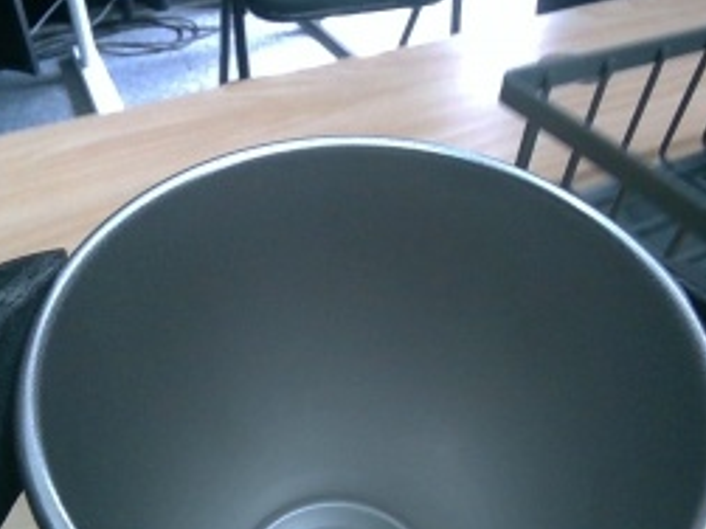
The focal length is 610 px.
### Quick one: depth of the steel cup at pixel (369, 375)?
about 116mm

### Quick one: depth of the spot at (569, 68)?
about 218mm

### Quick one: depth of the spot at (291, 381)?
about 114mm

### Quick one: depth of the spot at (310, 57)?
about 1800mm

### Quick one: depth of the spot at (302, 4)?
about 1021mm

### Quick one: depth of the spot at (153, 173)?
about 328mm

### Check if the spot at (147, 12) is closer to camera than the spot at (344, 451).
no

